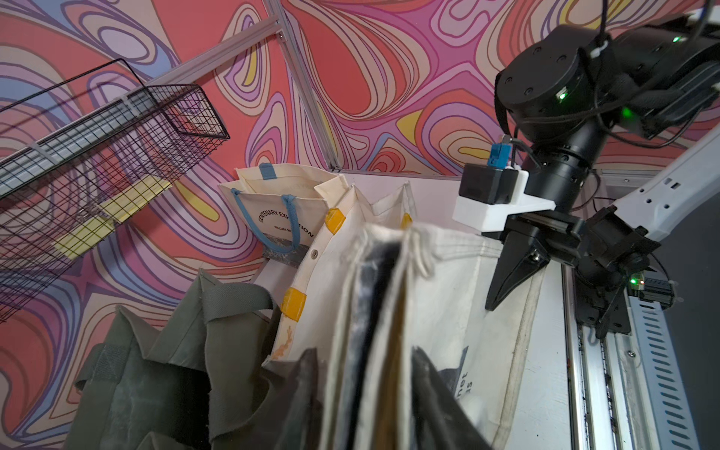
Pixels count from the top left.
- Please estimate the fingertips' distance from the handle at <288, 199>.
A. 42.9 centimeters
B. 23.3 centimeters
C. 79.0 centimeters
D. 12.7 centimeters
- A.
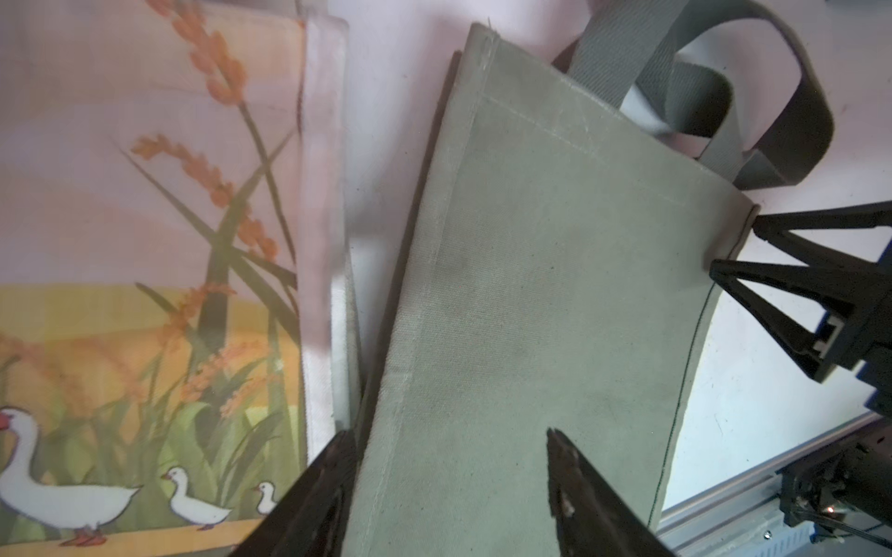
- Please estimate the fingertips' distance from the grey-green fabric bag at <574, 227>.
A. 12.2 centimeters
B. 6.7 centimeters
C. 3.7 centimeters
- A.
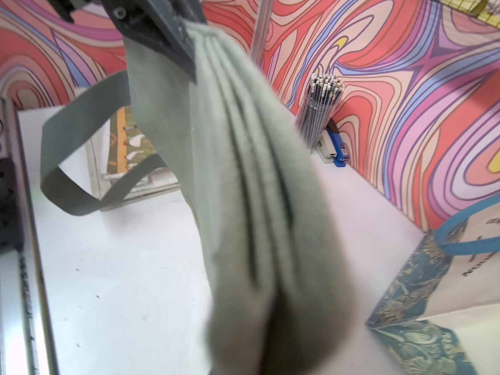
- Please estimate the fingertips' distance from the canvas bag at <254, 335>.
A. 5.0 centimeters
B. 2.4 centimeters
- B.
